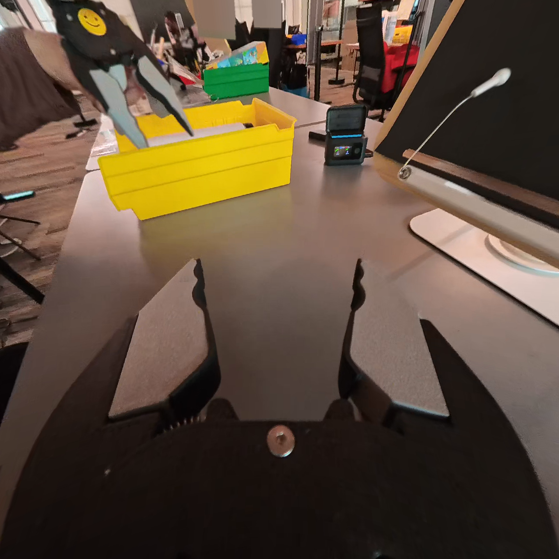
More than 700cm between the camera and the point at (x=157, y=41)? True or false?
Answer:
False.
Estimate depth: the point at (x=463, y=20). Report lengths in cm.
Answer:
21.1cm.
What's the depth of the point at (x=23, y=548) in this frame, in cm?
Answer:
3.9cm.
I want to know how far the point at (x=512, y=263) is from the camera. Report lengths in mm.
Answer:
259mm.
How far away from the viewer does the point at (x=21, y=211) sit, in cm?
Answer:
210.5cm.
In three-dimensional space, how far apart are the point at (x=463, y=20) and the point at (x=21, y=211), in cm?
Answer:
314.3cm.
